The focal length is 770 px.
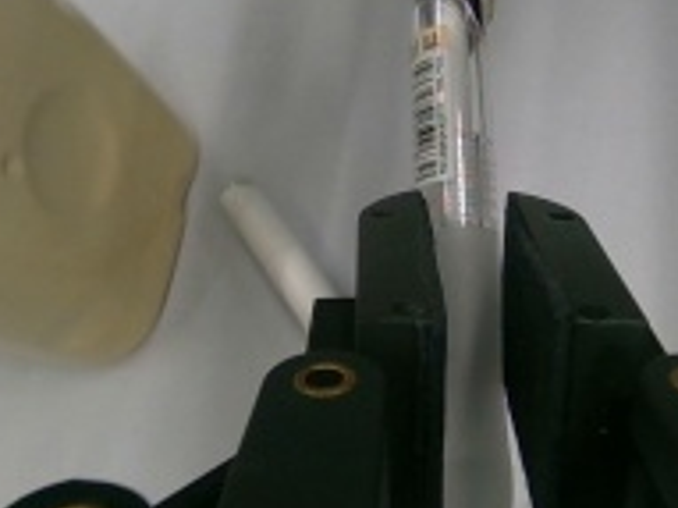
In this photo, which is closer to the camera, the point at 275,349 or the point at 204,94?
the point at 275,349

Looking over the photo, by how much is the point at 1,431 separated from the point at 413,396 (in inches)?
7.92

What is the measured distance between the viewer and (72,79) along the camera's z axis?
7.24 inches

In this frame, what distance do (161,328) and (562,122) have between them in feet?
0.439

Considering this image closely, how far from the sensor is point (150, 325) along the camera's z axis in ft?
0.747

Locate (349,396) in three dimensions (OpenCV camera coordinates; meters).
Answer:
(0.001, 0.012, 0.068)

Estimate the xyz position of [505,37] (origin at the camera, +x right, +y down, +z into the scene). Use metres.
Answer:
(0.052, -0.068, 0.235)

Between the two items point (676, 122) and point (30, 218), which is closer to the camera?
point (30, 218)

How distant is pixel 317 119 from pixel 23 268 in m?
0.104

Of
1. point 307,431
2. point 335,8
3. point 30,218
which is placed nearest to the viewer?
point 307,431

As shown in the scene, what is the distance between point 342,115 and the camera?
0.795 ft

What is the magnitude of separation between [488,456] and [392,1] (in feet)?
0.639

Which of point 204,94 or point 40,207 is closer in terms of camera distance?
point 40,207

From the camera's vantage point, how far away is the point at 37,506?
6.1 centimetres

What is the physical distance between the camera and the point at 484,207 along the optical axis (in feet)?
0.306

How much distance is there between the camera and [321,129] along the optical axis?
243 millimetres

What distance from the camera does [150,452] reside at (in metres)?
0.225

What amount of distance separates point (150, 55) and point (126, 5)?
0.088 feet

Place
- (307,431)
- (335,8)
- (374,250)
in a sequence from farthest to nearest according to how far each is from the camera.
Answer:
(335,8) > (374,250) > (307,431)

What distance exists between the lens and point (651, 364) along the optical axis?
7.1 cm

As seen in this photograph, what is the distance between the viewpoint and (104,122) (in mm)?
196

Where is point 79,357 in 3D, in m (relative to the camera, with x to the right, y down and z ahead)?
(-0.069, 0.027, 0.215)
